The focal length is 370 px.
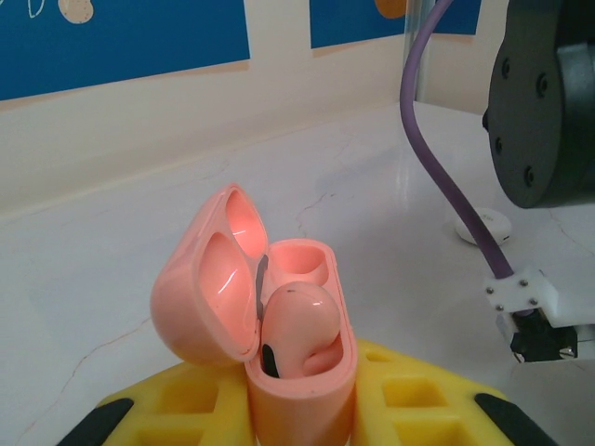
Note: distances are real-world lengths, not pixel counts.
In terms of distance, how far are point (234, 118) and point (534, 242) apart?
0.47 m

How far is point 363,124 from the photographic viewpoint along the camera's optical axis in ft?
2.19

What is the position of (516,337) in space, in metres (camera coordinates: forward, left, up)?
(0.161, -0.097, -0.052)

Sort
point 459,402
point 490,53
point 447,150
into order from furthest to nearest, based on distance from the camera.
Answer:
point 490,53, point 447,150, point 459,402

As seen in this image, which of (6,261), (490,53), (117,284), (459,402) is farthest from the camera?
(490,53)

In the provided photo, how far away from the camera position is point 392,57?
0.78 m

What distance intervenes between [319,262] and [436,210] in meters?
0.33

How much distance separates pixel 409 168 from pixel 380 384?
462 millimetres

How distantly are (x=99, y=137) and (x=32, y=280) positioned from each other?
0.23m

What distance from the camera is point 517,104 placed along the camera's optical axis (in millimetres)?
110

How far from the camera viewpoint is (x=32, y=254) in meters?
0.38

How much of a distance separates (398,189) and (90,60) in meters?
0.42

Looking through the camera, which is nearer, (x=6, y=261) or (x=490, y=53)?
(x=6, y=261)

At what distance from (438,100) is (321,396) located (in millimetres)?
851

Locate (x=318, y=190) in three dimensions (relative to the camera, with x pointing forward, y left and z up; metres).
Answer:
(0.459, -0.025, 0.039)

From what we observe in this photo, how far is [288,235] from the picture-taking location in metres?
0.38

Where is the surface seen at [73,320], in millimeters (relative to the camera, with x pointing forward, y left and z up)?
(292, 181, -80)

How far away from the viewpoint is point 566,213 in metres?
0.38

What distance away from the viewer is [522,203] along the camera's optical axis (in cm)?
11.3

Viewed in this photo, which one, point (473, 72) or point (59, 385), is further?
point (473, 72)

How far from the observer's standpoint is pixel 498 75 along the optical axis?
0.12 meters

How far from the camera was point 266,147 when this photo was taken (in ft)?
1.96
